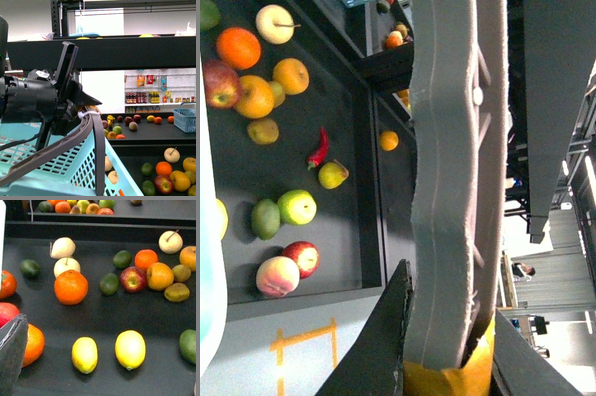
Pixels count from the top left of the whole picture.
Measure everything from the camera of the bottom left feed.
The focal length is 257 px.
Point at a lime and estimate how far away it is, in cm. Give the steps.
Location: (108, 283)
Opposite edges: (104, 295), (114, 274)
Size in the image = √((114 - 104)² + (295 - 274)²) = 23 px
Real size ≈ 7.3 cm
Distance = focal length × real size / size in the image = 257 × 7.3 / 23 = 81.6 cm
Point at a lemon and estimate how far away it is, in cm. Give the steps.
Location: (84, 354)
Opposite edges: (84, 337), (84, 374)
Size in the image = 374 - 337 = 37 px
Real size ≈ 8.0 cm
Distance = focal length × real size / size in the image = 257 × 8.0 / 37 = 55.6 cm
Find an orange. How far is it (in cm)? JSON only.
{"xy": [71, 287], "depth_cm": 71.0}
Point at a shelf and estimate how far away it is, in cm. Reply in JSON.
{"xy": [160, 392], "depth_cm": 51.9}
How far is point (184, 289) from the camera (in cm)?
75.4
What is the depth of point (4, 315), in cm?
61.7
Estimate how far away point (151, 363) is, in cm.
57.8
